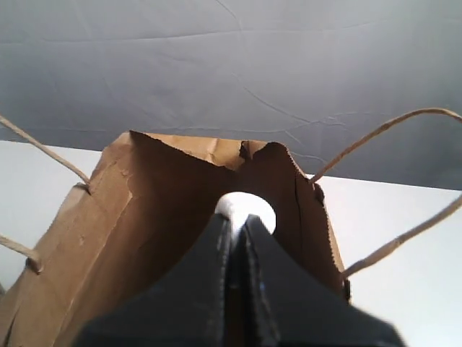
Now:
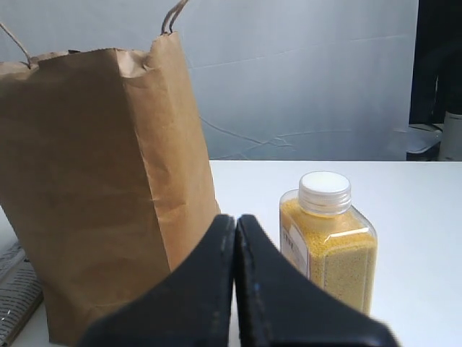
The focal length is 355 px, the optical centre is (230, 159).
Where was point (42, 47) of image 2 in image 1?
out of view
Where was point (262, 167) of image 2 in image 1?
[328, 192]
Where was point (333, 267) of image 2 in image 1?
out of view
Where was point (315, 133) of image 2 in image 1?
[375, 118]
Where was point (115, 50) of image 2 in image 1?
out of view
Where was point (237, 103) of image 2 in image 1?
[288, 79]
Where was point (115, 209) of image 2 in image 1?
out of view
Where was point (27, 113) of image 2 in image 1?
out of view
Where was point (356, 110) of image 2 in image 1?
[431, 98]
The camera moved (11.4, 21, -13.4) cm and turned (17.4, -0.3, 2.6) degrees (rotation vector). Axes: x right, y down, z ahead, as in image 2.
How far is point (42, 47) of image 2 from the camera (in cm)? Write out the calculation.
Same point in image 1: out of view, so can't triangulate
Depth ≈ 98.5 cm
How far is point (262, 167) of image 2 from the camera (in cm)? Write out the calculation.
Same point in image 1: (328, 192)
Lens distortion: small
Without the rotation = (328, 192) rotated by (-17.4, 0.3, -2.6) degrees = (342, 303)
Disparity in y = 303 - 167 = 136 px
Pixels from centre = 303 - 159 = 144 px
Depth = (focal length * move down - pixels from centre * move ahead) / disparity = (355 * 21 - 144 * (-13.4)) / 136 = (7455 - (-1929.6)) / 136 = 9384.6 / 136 = 69.0 cm
